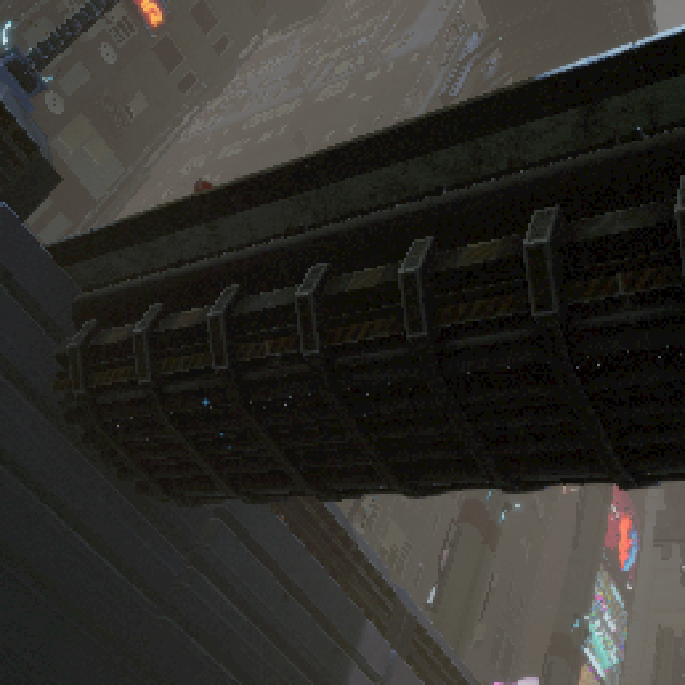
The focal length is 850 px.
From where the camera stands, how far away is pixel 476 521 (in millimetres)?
30454

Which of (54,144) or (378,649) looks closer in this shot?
(378,649)

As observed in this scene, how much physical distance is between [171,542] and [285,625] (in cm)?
300

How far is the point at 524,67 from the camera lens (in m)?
34.9

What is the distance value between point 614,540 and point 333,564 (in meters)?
45.9

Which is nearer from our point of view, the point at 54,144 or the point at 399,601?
the point at 399,601

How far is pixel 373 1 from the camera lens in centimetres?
5740

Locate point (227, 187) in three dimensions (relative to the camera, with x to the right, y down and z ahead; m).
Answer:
(-1.41, -1.88, 10.46)

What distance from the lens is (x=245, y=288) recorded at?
10456mm

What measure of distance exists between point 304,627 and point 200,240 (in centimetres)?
795

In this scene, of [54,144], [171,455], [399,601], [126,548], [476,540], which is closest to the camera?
[171,455]

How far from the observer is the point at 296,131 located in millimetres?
46955

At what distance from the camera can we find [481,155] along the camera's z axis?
8.91 m

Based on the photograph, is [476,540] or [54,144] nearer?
[54,144]

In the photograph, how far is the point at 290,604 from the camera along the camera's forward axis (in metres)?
15.3

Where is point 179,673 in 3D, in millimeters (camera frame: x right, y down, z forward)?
(-2535, 5156, 13011)

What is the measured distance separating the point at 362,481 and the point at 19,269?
5627 mm

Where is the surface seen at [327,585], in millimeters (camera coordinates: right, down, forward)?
(-280, 4726, 16265)

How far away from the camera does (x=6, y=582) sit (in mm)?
11172

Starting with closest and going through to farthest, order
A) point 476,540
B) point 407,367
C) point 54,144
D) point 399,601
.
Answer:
point 407,367
point 399,601
point 54,144
point 476,540

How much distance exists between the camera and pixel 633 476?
28.9 feet

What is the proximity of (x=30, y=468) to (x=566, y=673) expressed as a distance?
29.8 metres

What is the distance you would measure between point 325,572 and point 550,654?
22.8 metres
